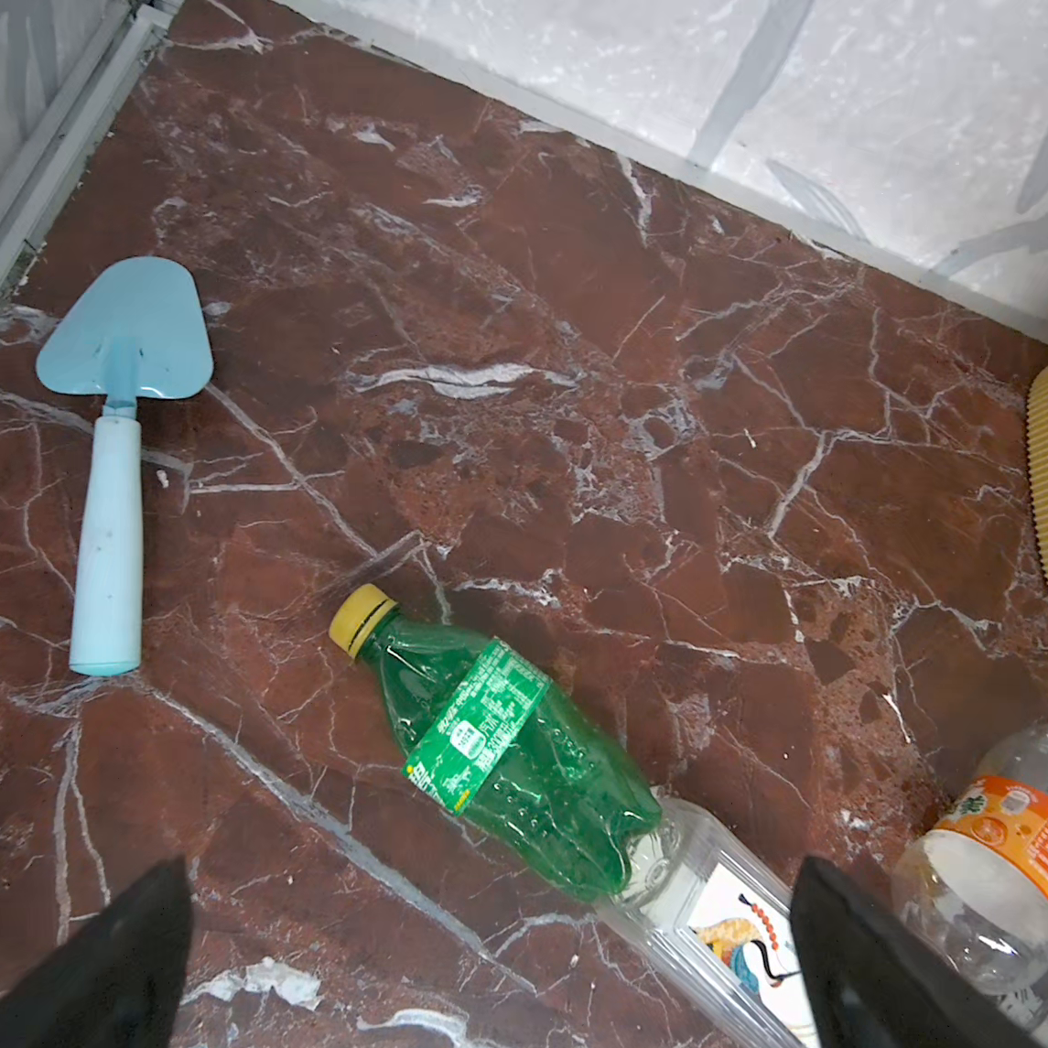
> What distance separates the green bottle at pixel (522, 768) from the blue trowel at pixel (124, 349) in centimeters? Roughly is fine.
25 cm
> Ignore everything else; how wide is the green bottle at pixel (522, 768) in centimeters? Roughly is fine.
7 cm
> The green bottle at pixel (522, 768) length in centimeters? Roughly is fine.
15 cm
